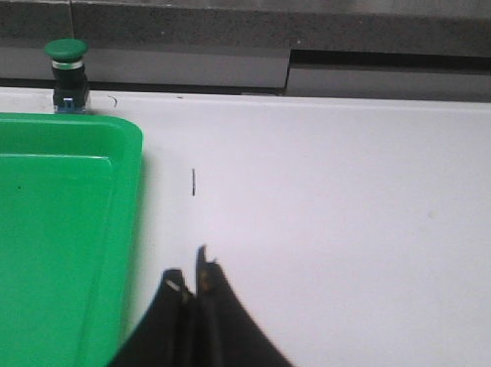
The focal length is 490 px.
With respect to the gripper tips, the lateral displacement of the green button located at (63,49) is 11.2cm to the left.
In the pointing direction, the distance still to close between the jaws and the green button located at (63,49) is 34.3cm.
